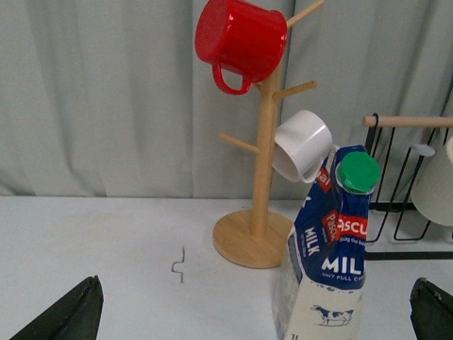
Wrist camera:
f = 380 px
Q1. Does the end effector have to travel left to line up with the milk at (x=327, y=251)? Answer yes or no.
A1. no

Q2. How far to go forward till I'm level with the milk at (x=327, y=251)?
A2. The milk at (x=327, y=251) is 16.3 centimeters ahead.

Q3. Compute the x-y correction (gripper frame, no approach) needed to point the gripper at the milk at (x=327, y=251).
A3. It's 8.0 centimeters to the right and 11.6 centimeters down.

